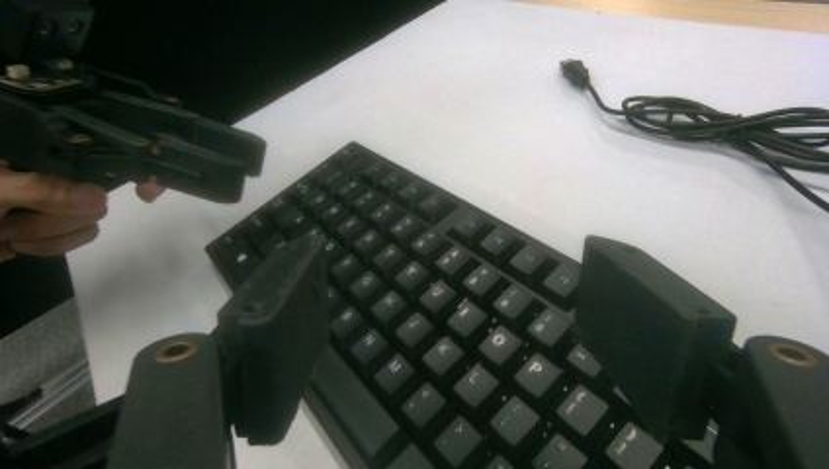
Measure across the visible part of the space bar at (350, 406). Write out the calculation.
True size ~ 1.6 cm
Endpoints: (337, 418), (369, 392)
Apparent size = sqrt((369 - 337)**2 + (418 - 392)**2) = 41 px
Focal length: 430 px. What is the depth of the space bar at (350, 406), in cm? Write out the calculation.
Depth = focal length * true size / apparent size = 430 * 1.6 / 41 = 16.8 cm
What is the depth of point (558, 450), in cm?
14.0
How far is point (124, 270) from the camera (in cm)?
30.4
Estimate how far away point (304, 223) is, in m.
0.26
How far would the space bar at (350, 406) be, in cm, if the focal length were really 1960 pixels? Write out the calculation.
Depth = focal length * true size / apparent size = 1960 * 1.6 / 41 = 76.5 cm
